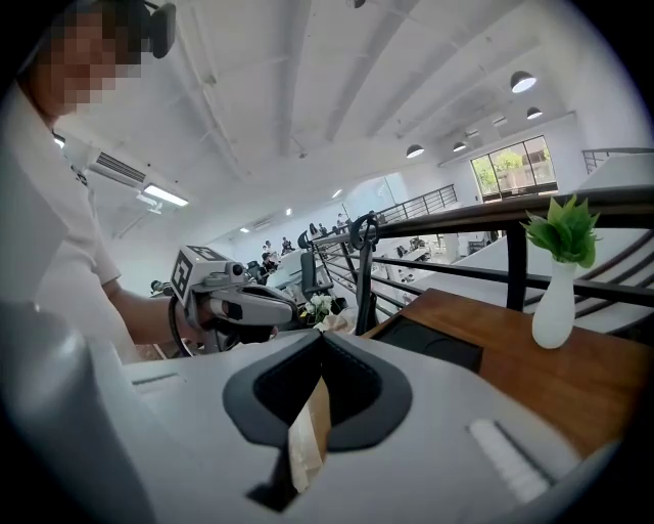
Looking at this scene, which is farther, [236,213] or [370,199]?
[370,199]

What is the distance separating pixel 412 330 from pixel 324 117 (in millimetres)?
4585

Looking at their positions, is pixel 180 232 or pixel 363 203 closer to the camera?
pixel 180 232

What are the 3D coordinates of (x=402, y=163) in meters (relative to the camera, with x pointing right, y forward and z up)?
(2.939, 4.898, 3.553)

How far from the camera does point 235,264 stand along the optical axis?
21.5 cm

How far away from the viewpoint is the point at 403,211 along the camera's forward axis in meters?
5.594

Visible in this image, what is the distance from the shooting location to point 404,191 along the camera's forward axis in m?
5.523

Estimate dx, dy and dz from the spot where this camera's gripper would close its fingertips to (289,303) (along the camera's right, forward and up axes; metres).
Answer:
(-0.030, 0.058, 0.004)

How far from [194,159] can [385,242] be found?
252.62 inches

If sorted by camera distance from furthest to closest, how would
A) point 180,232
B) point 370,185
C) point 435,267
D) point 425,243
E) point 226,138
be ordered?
1. point 425,243
2. point 370,185
3. point 180,232
4. point 226,138
5. point 435,267

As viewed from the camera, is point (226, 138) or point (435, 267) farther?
point (226, 138)

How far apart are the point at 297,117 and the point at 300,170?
1.629 metres

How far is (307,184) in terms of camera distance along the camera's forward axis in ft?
14.644

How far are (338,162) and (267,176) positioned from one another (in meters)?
2.265

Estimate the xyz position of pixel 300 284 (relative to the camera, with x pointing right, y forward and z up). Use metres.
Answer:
(-0.281, 1.907, -0.319)

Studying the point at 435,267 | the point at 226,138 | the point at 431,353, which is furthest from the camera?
the point at 226,138

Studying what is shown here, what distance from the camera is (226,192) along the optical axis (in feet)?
12.744

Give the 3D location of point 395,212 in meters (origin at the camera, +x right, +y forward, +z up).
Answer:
(2.834, 5.603, 1.799)

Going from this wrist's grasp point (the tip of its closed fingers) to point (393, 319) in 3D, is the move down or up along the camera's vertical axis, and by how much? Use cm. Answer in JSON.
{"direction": "down", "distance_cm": 12.5}

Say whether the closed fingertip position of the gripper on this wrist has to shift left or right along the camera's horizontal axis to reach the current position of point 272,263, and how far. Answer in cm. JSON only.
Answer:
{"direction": "left", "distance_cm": 144.4}

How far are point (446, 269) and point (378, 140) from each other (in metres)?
5.882

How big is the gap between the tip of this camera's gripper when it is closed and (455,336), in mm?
358

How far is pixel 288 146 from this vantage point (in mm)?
3660

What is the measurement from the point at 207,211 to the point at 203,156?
1877 millimetres

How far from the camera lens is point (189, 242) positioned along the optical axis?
3931mm

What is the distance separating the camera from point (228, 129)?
2.033 meters

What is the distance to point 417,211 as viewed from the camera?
18.370 feet
